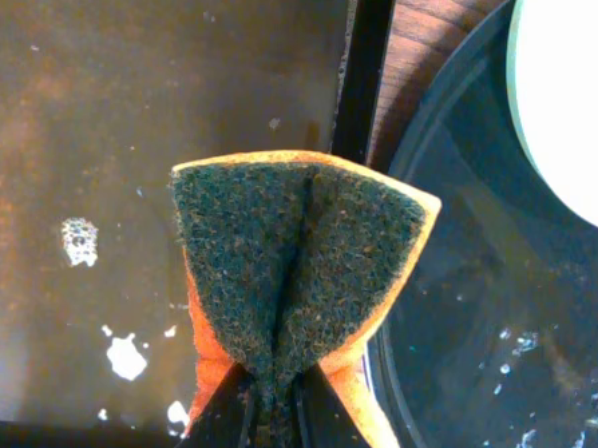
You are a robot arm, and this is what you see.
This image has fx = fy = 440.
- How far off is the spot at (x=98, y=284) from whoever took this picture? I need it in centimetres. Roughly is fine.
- About 20 centimetres.
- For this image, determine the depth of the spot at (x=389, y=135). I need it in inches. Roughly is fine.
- About 8 inches.
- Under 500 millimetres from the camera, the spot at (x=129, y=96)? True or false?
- True.
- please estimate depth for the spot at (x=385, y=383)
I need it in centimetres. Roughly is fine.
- About 22 centimetres.
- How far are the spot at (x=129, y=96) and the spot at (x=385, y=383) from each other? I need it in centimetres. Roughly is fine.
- About 18 centimetres.
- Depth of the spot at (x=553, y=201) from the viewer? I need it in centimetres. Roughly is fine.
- About 23 centimetres.
